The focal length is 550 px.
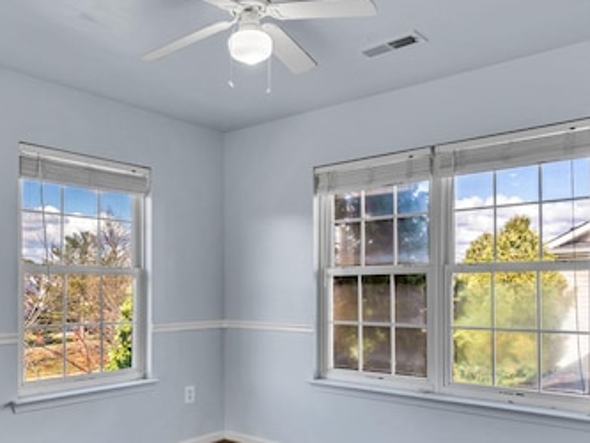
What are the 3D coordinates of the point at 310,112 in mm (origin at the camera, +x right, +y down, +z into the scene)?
(124, -775, 4124)

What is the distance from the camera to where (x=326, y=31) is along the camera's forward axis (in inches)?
111

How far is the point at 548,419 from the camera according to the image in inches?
110

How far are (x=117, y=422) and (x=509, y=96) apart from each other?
324 centimetres

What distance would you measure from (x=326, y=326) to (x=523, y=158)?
1766 millimetres

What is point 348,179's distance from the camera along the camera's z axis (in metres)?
3.88

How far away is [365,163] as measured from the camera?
3793 millimetres

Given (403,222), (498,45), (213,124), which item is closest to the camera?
(498,45)

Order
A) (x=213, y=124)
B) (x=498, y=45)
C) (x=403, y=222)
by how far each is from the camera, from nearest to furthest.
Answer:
(x=498, y=45) → (x=403, y=222) → (x=213, y=124)

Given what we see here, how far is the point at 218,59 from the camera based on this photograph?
3.22 metres

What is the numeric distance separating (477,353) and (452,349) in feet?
0.52

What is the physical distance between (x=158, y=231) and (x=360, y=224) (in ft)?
4.86

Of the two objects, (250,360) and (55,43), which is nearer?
(55,43)

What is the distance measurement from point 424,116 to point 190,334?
2.34m

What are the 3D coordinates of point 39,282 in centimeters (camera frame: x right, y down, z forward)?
(-158, 39, 348)

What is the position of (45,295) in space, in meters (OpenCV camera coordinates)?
(-1.56, 0.47, 3.49)

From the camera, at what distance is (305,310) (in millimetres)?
3997

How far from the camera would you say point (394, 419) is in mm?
3414

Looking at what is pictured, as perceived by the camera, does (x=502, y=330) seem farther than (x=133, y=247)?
No

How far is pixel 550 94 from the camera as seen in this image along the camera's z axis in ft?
9.93

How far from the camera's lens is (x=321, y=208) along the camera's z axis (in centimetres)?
407

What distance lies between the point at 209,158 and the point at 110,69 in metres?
1.29
